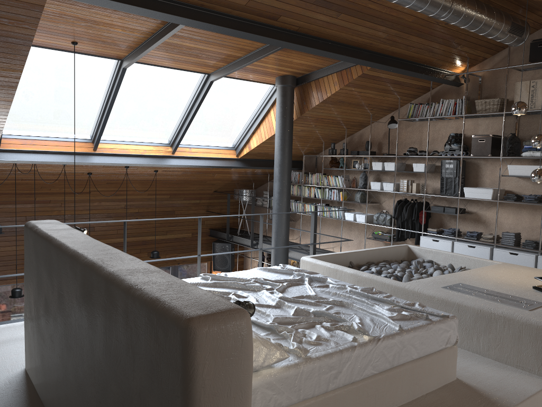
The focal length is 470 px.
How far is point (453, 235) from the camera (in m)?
6.912
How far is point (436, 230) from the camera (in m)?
7.105
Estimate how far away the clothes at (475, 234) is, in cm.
665.3
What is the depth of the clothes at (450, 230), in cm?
693.3
